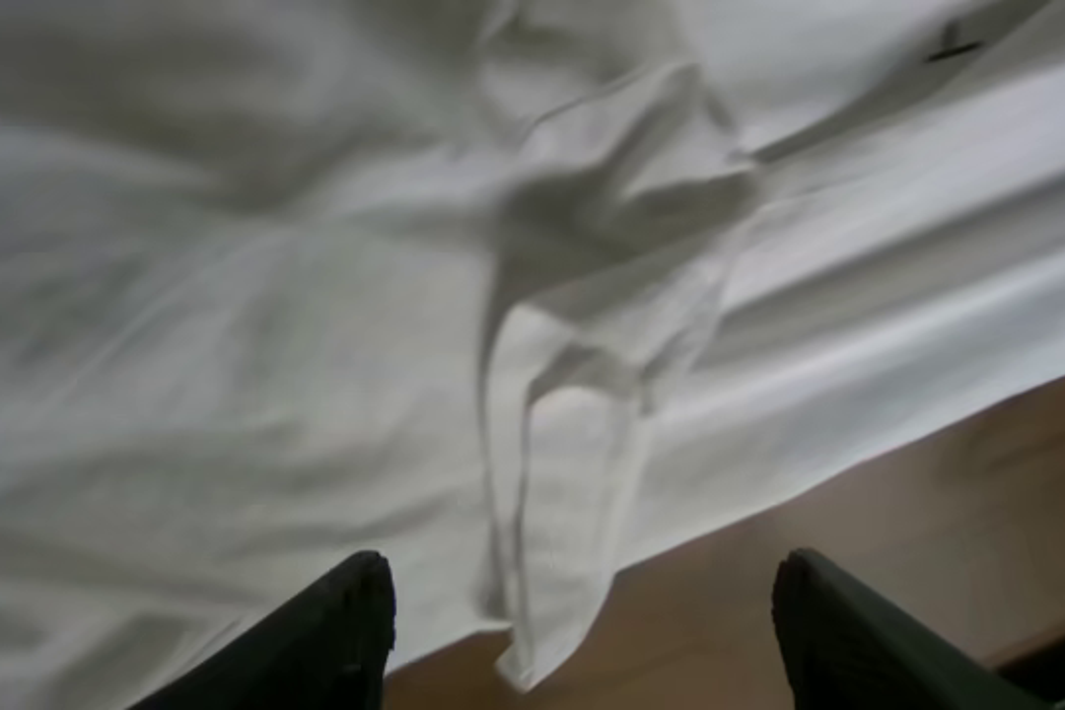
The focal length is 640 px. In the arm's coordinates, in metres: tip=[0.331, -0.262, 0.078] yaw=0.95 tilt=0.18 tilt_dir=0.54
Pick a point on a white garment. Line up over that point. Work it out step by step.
White garment: pixel (369, 237)
Where the gripper would land: (535, 336)
Error right in the picture: about -0.037 m
Error up in the picture: about 0.028 m
Picture right, in the arm's axes = (cos(yaw), sin(yaw)) = (cos(0.95), sin(0.95)) = (0.582, 0.813)
Picture up, in the arm's axes = (-sin(yaw), cos(yaw)) = (-0.813, 0.582)
Move = error right * picture right + error up * picture up = -0.037 * (0.582, 0.813) + 0.028 * (-0.813, 0.582) = (-0.044, -0.014) m
Goal = tip + move = (0.331, -0.262) + (-0.044, -0.014) = (0.287, -0.276) m
Length of the move = sqrt((-0.044)^2 + (-0.014)^2) = 0.046 m
Lined up before the move (within 0.02 m)? 0.046 >= 0.02, so no
